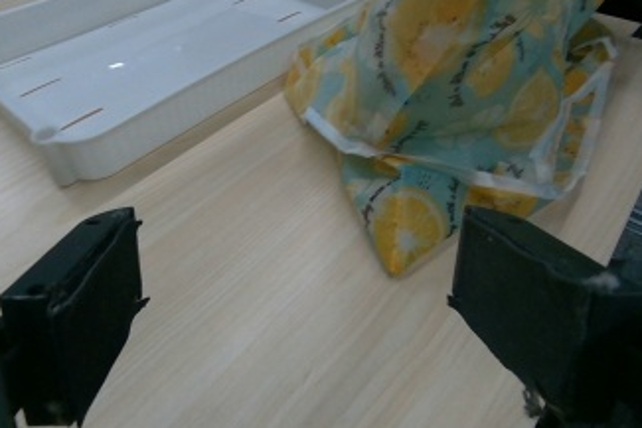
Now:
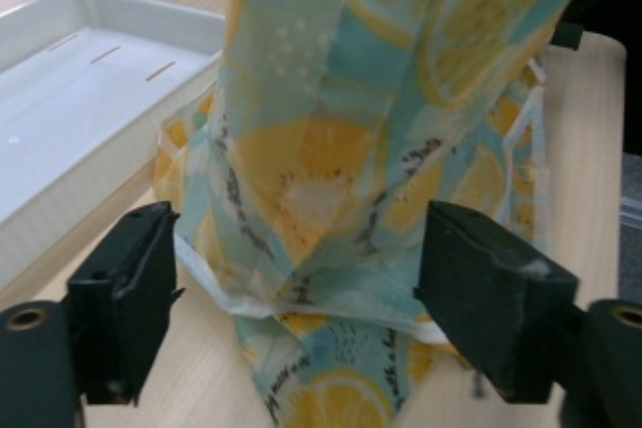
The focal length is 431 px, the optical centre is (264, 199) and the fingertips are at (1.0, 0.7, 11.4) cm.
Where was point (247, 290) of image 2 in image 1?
[363, 137]
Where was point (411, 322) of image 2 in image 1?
[473, 171]
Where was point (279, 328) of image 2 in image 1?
[378, 169]
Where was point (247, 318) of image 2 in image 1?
[357, 158]
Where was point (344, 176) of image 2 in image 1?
[457, 21]
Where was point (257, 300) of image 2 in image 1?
[368, 145]
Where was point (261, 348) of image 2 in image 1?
[362, 184]
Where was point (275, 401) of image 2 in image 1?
[371, 207]
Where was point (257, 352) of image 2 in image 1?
[359, 185]
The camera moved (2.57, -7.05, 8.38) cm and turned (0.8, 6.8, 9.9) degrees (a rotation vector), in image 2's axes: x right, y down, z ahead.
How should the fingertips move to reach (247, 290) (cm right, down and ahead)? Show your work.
Match in image 1: (363, 137)
Lens distortion: small
With the camera's turn undone = (363, 137) rotated by (-0.8, -6.8, -9.9) degrees = (299, 133)
Shift in y = 133 - 290 = -157 px
Pixels from centre = 133 - 199 = -66 px
Depth = (focal length × move down - pixels from centre × move ahead) / shift = (431 × (-7.05) - (-66) × 8.38) / (-157) = (-3038.55 - (-553.08)) / (-157) = -2485.47 / (-157) = 15.8 cm
Right of the camera = (x - centre x) × depth / focal length = (247 - 264) × 15.8 / 431 = -0.6 cm
Down from the camera = (y - centre y) × depth / focal length = (290 - 199) × 15.8 / 431 = 3.3 cm
From the fingertips = (right, down, depth) - fingertips = (-0.6, 3.3, 15.8) - (1.0, 0.7, 11.4) = (-1.6, 2.6, 4.4) cm
Between the fingers? no
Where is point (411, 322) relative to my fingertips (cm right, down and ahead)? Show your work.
Match in image 1: (473, 171)
Lens distortion: small
With the camera's turn undone = (473, 171) rotated by (-0.8, -6.8, -9.9) degrees = (406, 149)
Shift in y = 149 - 322 = -173 px
Pixels from centre = 149 - 199 = -50 px
Depth = (focal length × move down - pixels from centre × move ahead) / shift = (431 × (-7.05) - (-50) × 8.38) / (-173) = (-3038.55 - (-419)) / (-173) = -2619.55 / (-173) = 15.1 cm
Right of the camera = (x - centre x) × depth / focal length = (411 - 264) × 15.1 / 431 = 5.2 cm
Down from the camera = (y - centre y) × depth / focal length = (322 - 199) × 15.1 / 431 = 4.3 cm
From the fingertips = (right, down, depth) - fingertips = (5.2, 4.3, 15.1) - (1.0, 0.7, 11.4) = (4.2, 3.6, 3.7) cm
Between the fingers? no
